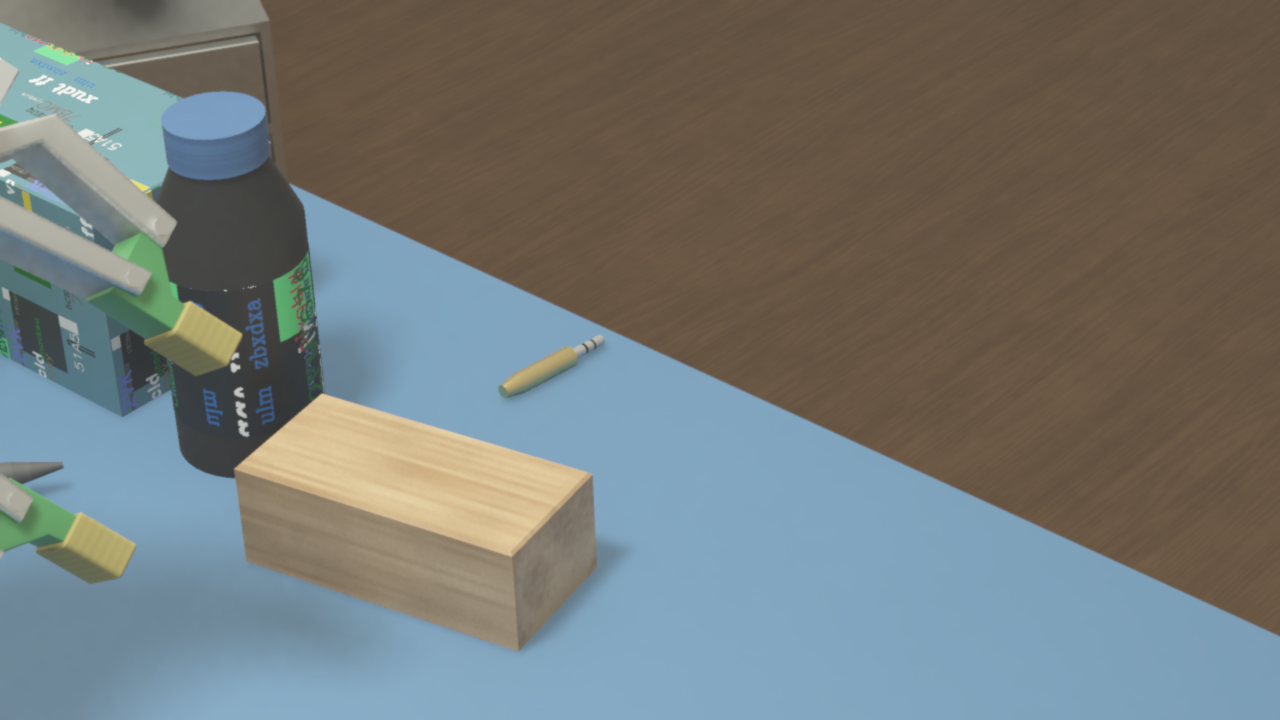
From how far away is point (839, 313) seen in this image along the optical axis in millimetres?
2701

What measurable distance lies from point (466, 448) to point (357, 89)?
2379 mm

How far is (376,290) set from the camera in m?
0.939

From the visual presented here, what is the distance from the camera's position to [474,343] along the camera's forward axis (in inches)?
35.78

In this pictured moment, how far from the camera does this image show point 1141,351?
103.40 inches

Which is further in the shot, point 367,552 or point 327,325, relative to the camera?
point 327,325

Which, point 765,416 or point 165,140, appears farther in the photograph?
point 765,416

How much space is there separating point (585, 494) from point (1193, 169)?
2.230 m

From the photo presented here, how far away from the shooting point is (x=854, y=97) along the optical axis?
308.3 cm

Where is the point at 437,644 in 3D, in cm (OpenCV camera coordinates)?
(-5.6, 7.9, 77.6)

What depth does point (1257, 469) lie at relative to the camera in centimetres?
245.8

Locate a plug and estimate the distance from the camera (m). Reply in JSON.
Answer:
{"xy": [547, 368], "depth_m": 0.884}

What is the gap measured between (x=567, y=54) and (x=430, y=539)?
2462 millimetres

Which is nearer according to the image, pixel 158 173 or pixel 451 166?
pixel 158 173

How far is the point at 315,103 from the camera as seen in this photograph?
3112 mm

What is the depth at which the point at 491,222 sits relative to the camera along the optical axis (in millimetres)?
2873

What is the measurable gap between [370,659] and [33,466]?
0.135 metres

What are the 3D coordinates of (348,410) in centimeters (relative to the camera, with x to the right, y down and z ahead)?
(-8.5, 1.5, 81.5)
